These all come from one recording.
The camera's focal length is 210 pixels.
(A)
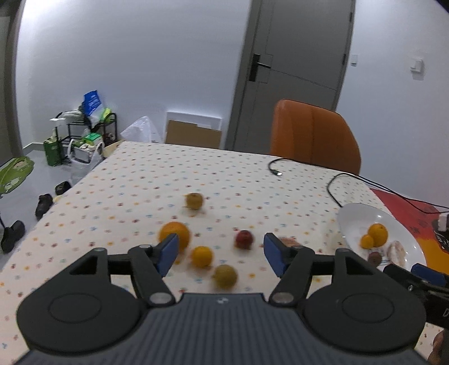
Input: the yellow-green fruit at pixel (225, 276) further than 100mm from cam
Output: yes
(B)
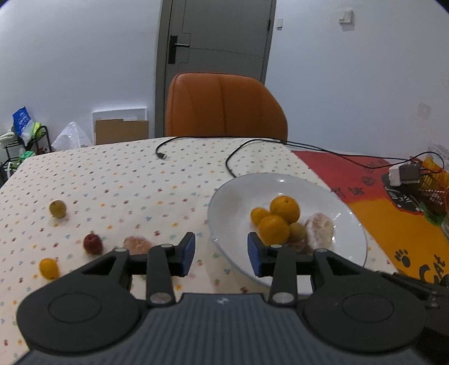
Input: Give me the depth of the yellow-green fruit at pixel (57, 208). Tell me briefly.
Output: Close to 228mm.
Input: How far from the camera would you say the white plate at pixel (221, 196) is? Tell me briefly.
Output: That's 268mm.
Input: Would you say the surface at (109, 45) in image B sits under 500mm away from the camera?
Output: no
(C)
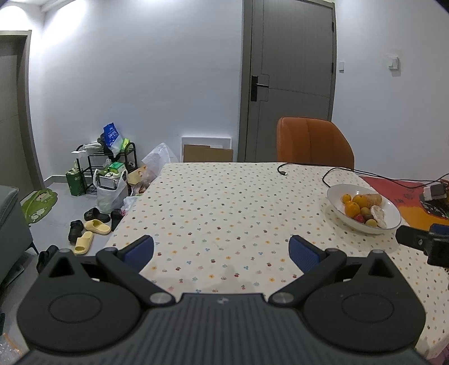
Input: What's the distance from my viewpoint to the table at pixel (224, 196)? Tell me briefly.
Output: About 509mm.
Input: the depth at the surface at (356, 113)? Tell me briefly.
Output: Roughly 1329mm.
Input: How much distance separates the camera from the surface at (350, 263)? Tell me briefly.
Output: I'd say 81mm.
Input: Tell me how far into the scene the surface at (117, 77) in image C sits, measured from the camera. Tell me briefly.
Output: I'd say 1620mm.
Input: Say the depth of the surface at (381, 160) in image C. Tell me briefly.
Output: Roughly 1086mm from the viewpoint.
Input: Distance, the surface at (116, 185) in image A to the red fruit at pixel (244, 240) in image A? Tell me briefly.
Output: Somewhere around 239mm.
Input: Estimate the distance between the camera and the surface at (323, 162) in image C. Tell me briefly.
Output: It's 908mm away.
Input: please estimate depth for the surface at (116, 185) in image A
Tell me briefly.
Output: Estimated at 336mm.
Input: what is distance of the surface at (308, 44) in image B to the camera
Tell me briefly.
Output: 1007mm or so.
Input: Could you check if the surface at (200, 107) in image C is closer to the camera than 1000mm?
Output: no
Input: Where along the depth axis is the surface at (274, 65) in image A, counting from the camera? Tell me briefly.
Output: Estimated at 1413mm.
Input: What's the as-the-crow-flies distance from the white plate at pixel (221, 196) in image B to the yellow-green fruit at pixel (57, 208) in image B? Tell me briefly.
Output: About 237mm apart.
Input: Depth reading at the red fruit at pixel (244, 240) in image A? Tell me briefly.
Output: 261mm or so.
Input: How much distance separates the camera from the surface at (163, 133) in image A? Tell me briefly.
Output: I'd estimate 1671mm.
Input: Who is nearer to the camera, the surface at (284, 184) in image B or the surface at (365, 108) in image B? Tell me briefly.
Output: The surface at (284, 184) in image B, I think.
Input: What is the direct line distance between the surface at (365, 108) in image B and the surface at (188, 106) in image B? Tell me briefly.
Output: It comes to 786mm.
